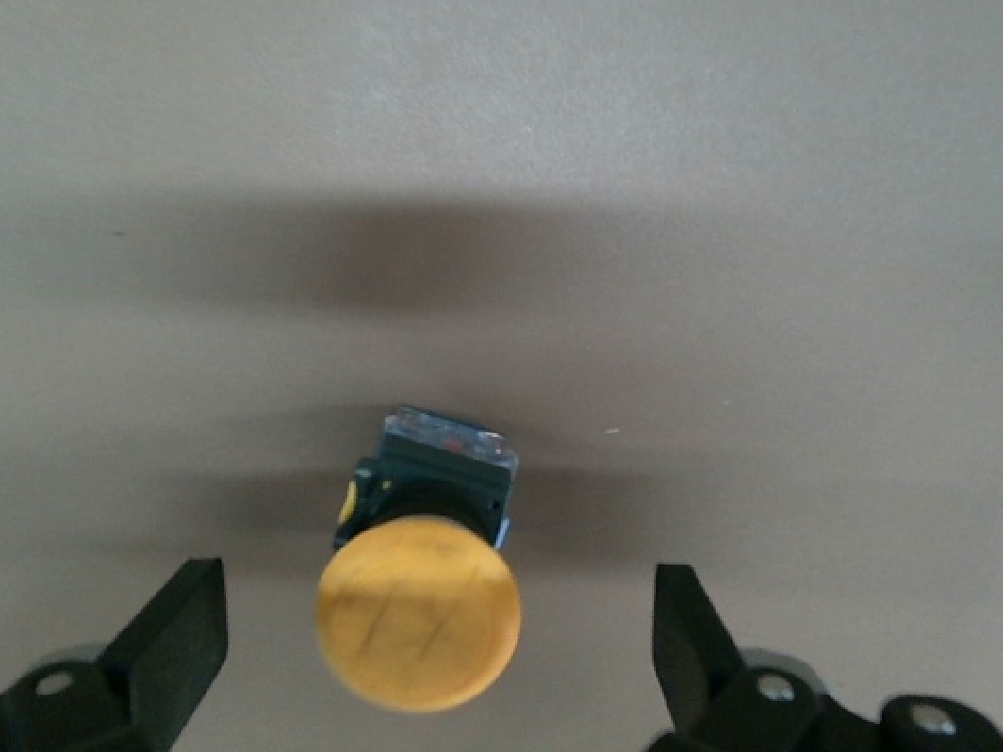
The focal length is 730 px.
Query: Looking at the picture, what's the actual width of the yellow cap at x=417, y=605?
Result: About 3.8 cm.
